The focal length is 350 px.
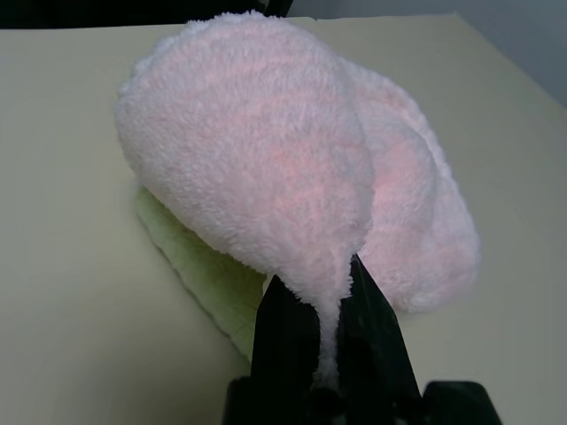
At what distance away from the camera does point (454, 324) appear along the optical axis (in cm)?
24.0

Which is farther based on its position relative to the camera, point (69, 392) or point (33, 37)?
point (33, 37)

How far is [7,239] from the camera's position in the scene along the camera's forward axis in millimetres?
150

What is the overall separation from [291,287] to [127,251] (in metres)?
0.113

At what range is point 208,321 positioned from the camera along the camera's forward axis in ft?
0.545

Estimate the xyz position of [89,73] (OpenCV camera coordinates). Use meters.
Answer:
(-0.125, -0.091, 0.222)

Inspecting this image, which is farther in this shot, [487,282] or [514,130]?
[514,130]

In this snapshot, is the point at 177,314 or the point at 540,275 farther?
the point at 540,275

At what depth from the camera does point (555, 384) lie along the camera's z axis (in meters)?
0.249

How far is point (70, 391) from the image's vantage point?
13.1cm

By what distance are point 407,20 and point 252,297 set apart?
642mm

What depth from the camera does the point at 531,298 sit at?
0.976 ft

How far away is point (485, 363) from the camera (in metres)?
0.232

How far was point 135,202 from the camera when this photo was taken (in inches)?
6.69

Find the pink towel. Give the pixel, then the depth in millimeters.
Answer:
[266,150], 99 millimeters

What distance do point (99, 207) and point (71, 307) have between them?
0.172 ft

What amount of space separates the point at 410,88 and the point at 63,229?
42.5cm

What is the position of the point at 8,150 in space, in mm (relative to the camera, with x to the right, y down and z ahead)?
(-137, -32, 171)
